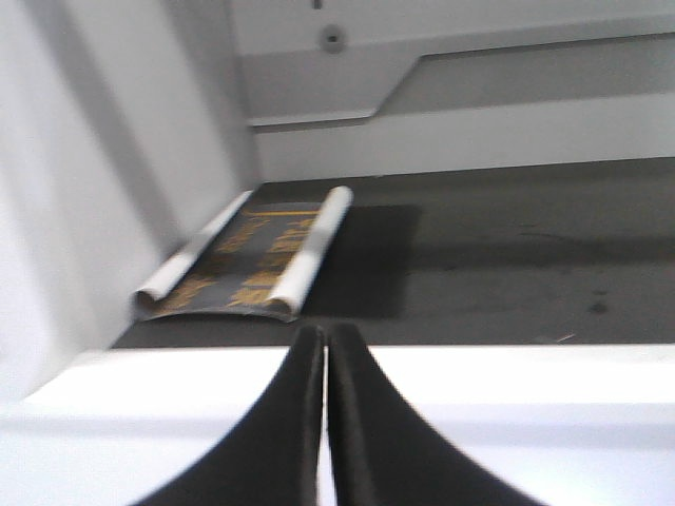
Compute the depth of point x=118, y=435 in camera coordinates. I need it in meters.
0.411 meters
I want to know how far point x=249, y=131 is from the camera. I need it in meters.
1.004 meters
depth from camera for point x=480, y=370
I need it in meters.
0.400 meters
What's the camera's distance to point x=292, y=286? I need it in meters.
0.533 meters
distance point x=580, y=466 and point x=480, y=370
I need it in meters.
0.089 meters
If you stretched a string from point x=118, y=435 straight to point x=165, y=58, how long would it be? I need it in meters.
0.470 meters
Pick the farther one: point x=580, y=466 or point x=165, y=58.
point x=165, y=58
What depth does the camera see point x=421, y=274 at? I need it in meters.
0.602 meters
